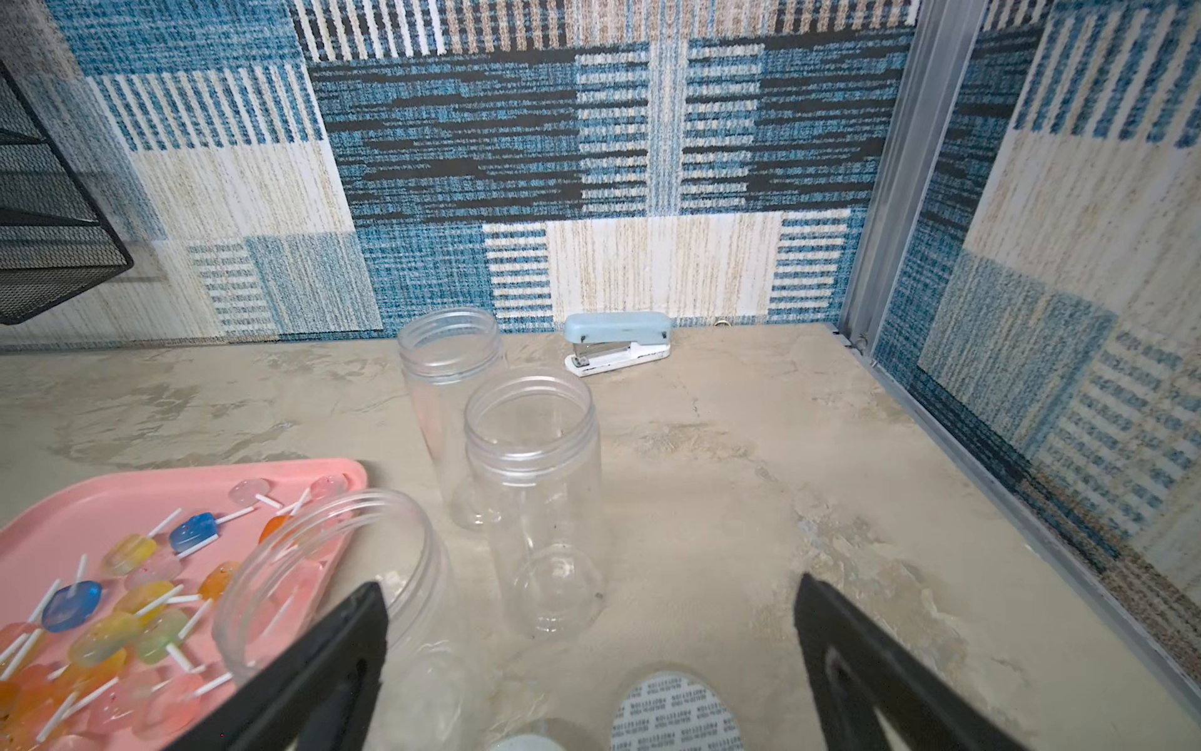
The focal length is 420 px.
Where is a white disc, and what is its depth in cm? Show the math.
Position in the image: (675, 715)
Edges: (616, 710), (729, 710)
Apparent span = 729 - 616 = 113 px
True span ~ 4.7 cm
Distance = focal length * true span / apparent span = 420 * 4.7 / 113 = 17.5 cm
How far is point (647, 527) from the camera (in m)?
0.262
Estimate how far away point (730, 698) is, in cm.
18.8
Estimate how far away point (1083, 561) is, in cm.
27.8
